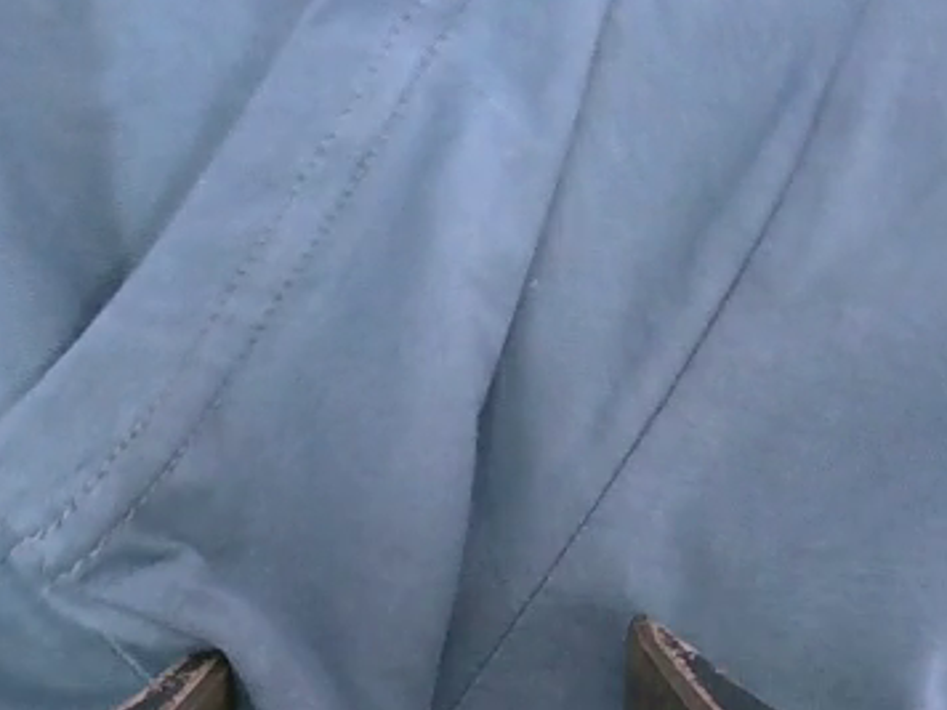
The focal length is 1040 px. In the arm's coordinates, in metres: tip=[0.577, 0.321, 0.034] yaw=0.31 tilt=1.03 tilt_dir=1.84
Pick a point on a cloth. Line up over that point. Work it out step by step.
Cloth: pixel (376, 283)
Going straight down, the gripper lands at: (444, 650)
Offset right in the picture ≈ -0.009 m
Offset up in the picture ≈ 0.047 m
Picture right, in the arm's axes = (cos(yaw), sin(yaw)) = (cos(0.31), sin(0.31)) = (0.952, 0.305)
Picture up, in the arm's axes = (-sin(yaw), cos(yaw)) = (-0.305, 0.952)
Move = offset right * picture right + offset up * picture up = -0.009 * (0.952, 0.305) + 0.047 * (-0.305, 0.952) = (-0.023, 0.042) m
New position = tip + move = (0.577, 0.321) + (-0.023, 0.042) = (0.554, 0.363) m
Length of the move = sqrt((-0.023)^2 + 0.042^2) = 0.048 m
Lined up before moving (within 0.02 m)? 0.048 >= 0.02, so no
